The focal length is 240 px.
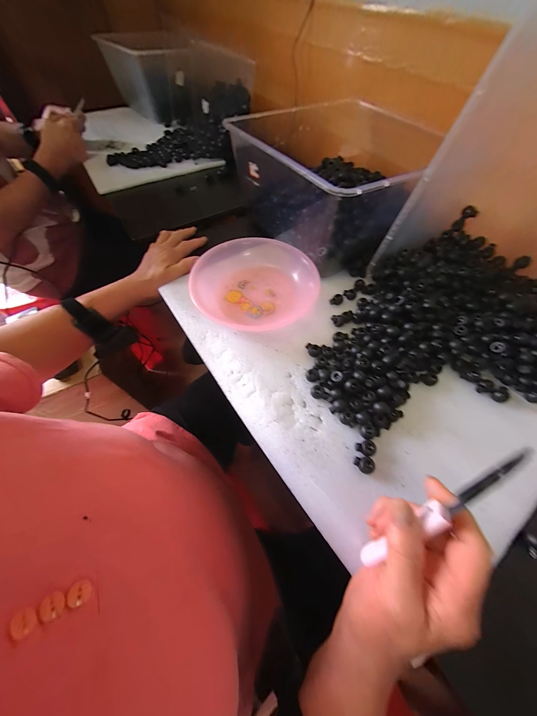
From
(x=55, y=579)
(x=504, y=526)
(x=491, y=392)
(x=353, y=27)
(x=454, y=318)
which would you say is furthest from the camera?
(x=353, y=27)

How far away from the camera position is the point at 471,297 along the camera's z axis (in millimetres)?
361

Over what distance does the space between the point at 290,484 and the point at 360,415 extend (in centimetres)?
11.3

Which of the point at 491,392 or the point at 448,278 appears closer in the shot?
the point at 491,392

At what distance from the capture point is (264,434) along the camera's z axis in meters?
0.291

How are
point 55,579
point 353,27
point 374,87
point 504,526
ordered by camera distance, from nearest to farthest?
1. point 55,579
2. point 504,526
3. point 353,27
4. point 374,87

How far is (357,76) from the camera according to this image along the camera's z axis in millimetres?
559

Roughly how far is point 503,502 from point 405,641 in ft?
0.613

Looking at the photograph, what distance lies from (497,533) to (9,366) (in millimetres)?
522

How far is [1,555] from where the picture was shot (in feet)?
0.430

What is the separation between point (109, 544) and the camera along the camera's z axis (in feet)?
0.558

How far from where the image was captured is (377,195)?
375 mm

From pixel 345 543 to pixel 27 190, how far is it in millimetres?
924

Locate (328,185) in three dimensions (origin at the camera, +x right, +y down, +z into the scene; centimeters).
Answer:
(7.0, -19.9, 28.0)

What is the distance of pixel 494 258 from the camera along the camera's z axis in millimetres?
382

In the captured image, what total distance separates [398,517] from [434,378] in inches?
8.12

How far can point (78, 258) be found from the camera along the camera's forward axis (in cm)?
68.5

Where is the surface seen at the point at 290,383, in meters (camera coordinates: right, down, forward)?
(0.030, 0.034, 0.323)

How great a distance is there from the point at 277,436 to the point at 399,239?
345mm

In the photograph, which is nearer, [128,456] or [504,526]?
[128,456]

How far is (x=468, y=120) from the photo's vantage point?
0.897 ft

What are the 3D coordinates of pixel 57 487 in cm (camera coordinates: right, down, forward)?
(-14.6, 9.0, 16.8)

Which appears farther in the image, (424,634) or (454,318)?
(454,318)
